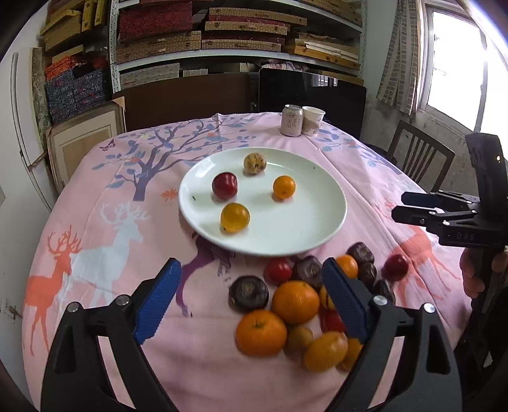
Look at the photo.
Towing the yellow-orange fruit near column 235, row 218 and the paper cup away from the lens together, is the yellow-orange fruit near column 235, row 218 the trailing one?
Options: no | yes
yes
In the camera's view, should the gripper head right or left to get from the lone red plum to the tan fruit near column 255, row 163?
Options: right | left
left
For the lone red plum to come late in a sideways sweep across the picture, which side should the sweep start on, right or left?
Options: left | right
left
